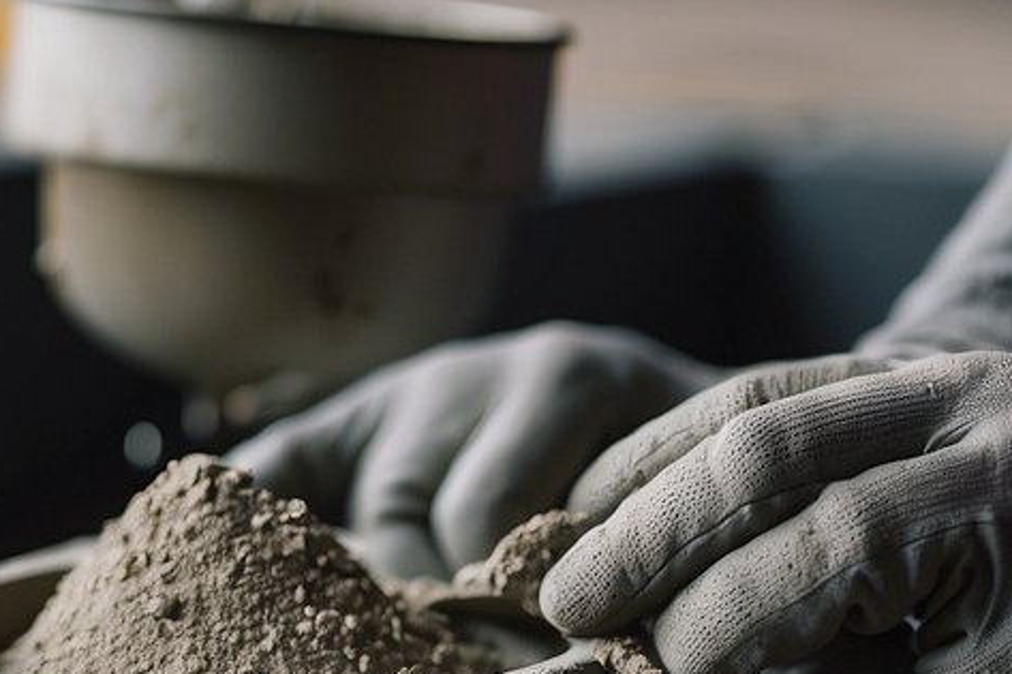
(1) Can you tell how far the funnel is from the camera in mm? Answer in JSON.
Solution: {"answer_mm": 1163}
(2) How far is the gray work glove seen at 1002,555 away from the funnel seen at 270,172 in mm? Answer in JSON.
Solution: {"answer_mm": 291}
